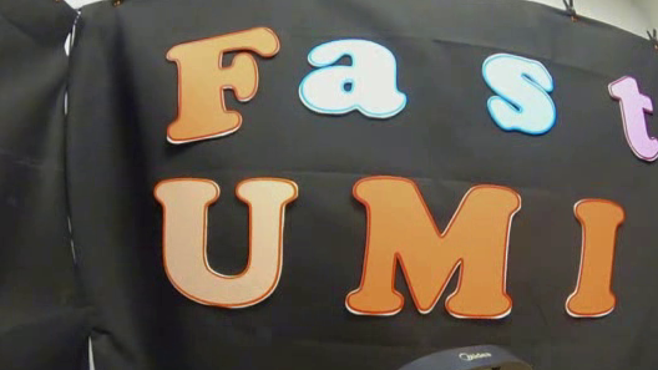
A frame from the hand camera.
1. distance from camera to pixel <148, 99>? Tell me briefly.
Roughly 0.910 m.
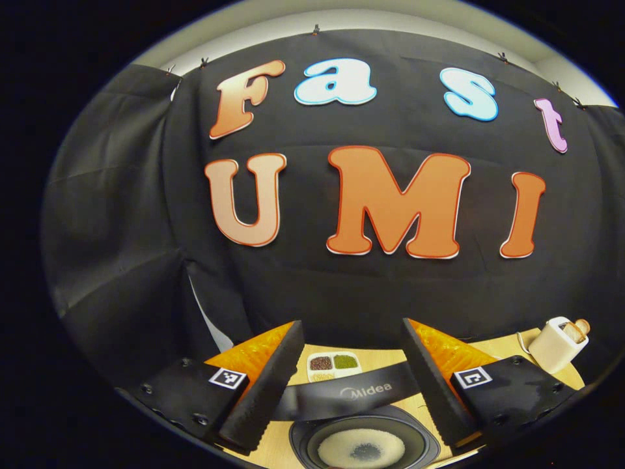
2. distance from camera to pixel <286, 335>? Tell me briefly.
Roughly 0.128 m.
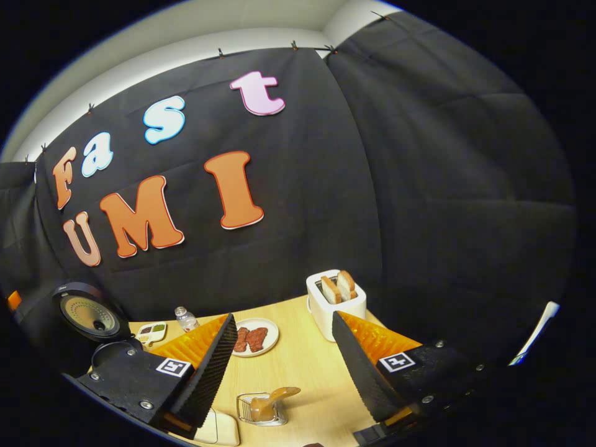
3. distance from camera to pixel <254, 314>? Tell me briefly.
Roughly 0.711 m.
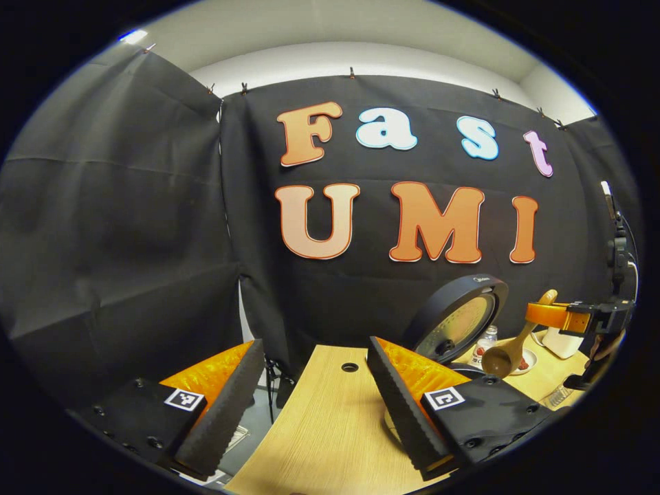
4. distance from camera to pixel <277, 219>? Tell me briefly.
Roughly 0.889 m.
